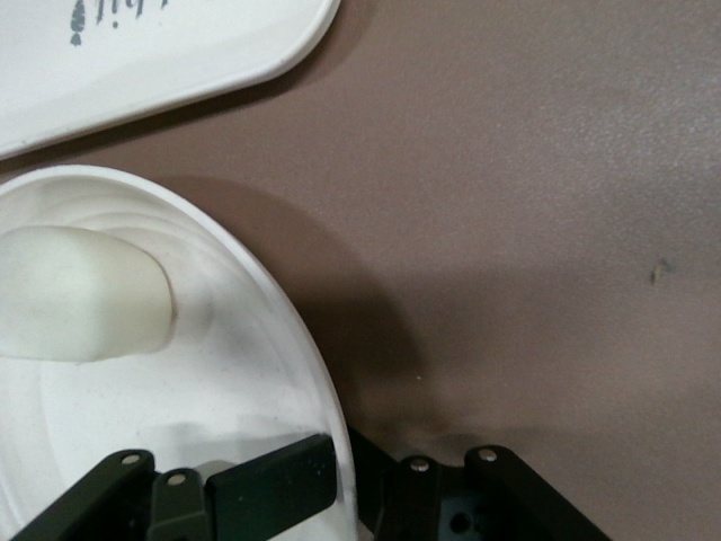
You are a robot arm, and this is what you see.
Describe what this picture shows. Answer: A black gripper holds the rim of a round white dish with a smooth pale object in it, on a brown surface beside another white item with dark markings.
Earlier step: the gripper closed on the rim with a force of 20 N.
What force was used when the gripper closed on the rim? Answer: 20 N
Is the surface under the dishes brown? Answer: Yes, it's brown.
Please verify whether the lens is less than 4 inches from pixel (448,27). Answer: Nope
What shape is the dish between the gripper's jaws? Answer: Round
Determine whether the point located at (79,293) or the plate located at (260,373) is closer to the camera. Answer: The point located at (79,293)
